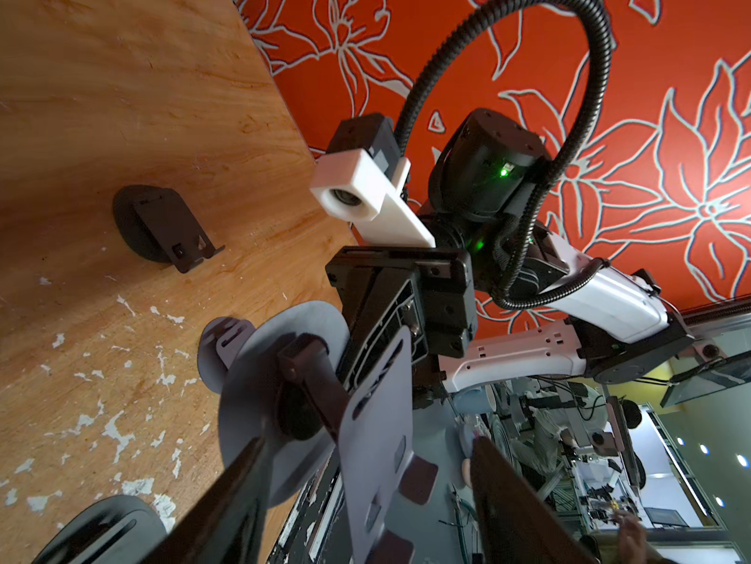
the disc @ (x=264, y=381) camera distance: 0.131 meters
the disc @ (x=264, y=381) L/R: left
